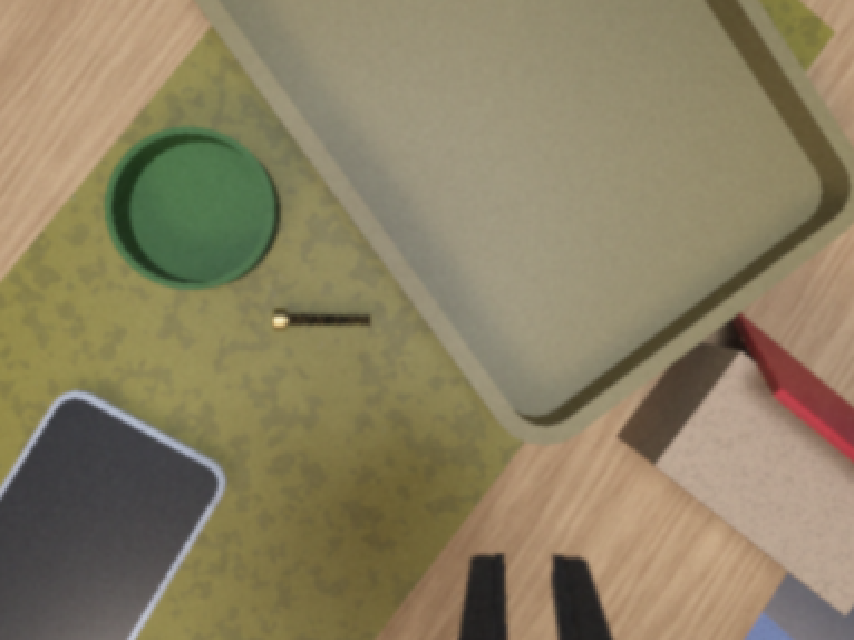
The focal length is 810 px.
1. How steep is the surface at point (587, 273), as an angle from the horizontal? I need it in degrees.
0
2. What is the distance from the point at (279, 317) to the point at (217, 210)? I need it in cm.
5.1
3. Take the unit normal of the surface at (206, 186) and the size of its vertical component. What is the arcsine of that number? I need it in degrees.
90
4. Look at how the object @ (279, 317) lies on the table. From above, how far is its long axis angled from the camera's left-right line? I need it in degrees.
1
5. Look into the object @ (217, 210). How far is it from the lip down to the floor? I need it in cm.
2.3
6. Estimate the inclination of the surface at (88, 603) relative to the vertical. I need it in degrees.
90
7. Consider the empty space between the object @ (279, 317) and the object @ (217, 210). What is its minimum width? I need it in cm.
1.8
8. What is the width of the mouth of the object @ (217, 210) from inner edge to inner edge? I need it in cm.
5.7
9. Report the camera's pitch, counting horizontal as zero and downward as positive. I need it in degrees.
84
